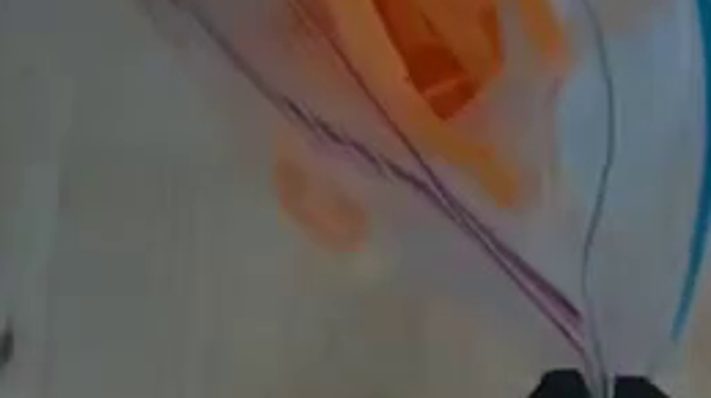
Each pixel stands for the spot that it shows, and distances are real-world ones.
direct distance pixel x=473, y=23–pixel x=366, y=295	69 millimetres
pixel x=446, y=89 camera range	208 millimetres
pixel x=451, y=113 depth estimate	208 millimetres
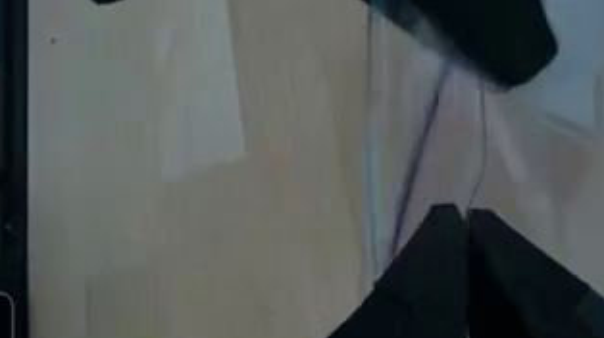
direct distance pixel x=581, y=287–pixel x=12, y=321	287 millimetres
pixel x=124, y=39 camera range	333 millimetres
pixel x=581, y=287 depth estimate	69 millimetres
